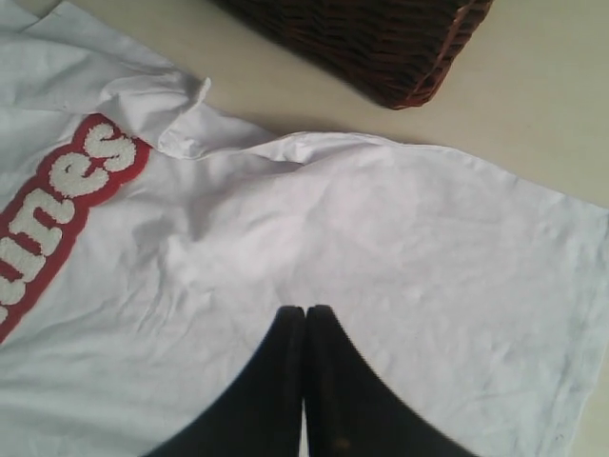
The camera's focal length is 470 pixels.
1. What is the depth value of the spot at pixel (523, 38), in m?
0.419
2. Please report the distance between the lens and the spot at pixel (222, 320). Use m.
0.366
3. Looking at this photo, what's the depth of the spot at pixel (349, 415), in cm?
7.1
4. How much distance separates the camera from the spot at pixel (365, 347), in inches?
14.1
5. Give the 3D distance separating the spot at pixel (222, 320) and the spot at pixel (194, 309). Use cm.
2.3
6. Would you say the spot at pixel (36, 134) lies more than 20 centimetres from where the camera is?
Yes
